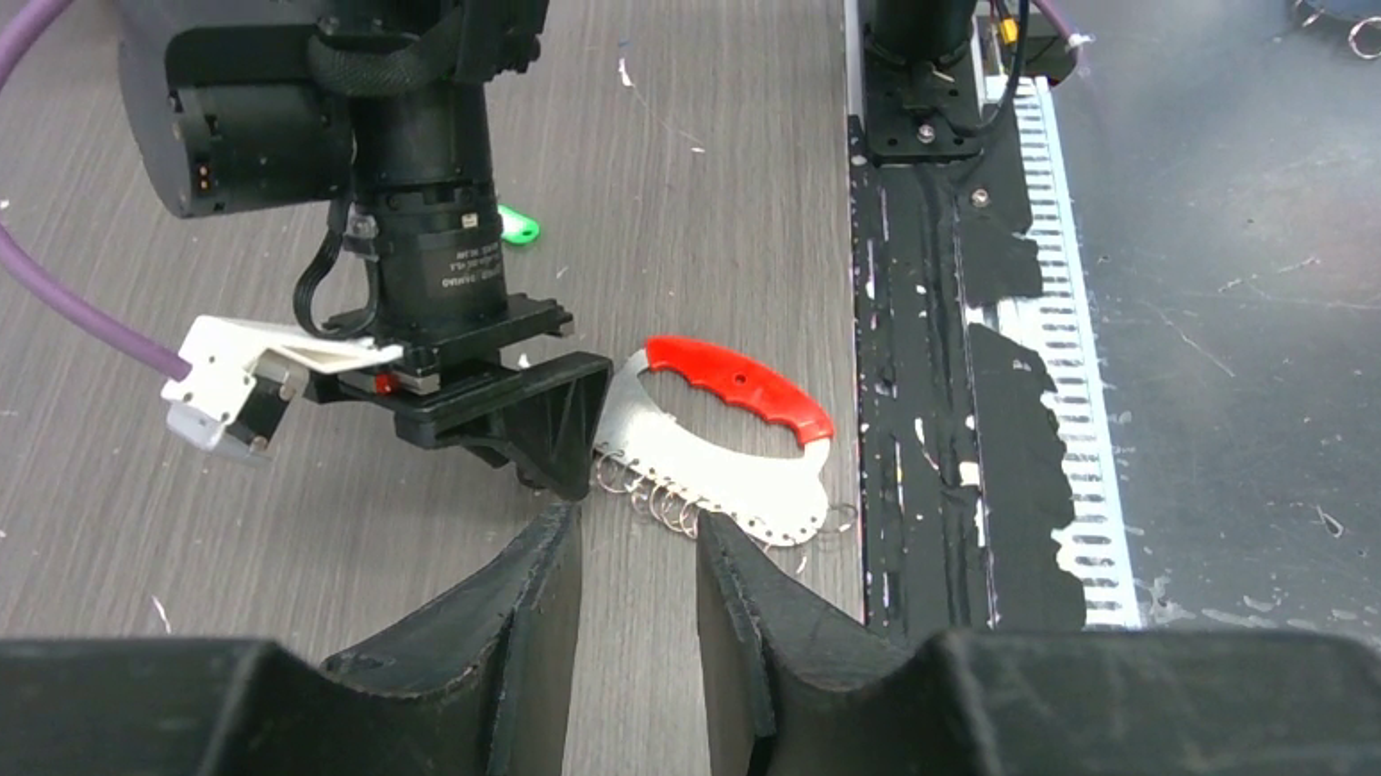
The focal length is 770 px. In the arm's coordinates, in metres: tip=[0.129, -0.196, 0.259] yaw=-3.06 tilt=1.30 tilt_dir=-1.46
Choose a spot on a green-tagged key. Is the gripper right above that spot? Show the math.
Green-tagged key: pixel (523, 223)
Going straight down, the gripper lands at: (704, 681)
Gap right in the image ≈ -0.104 m
Gap up in the image ≈ 0.276 m
Image right, in the arm's axes = (cos(yaw), sin(yaw)) = (cos(-3.06), sin(-3.06)) = (-0.997, -0.082)
Image up, in the arm's axes = (-sin(yaw), cos(yaw)) = (0.082, -0.997)
Move = gap right × image right + gap up × image up = -0.104 × (-0.997, -0.082) + 0.276 × (0.082, -0.997) = (0.126, -0.267) m
Goal = tip + move = (0.129, -0.196) + (0.126, -0.267) = (0.255, -0.463) m
Distance to move = √(0.126² + (-0.267)²) = 0.295 m
Lined up (within 0.02 m)? 0.295 ≥ 0.02, so no
